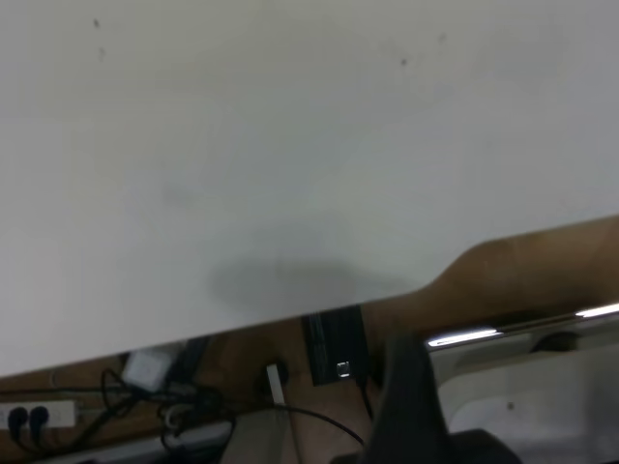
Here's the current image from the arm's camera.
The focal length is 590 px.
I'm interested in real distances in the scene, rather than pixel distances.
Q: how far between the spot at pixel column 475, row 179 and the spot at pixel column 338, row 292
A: 124 millimeters
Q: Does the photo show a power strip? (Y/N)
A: Y
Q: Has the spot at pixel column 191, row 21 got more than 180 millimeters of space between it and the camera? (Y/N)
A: Y
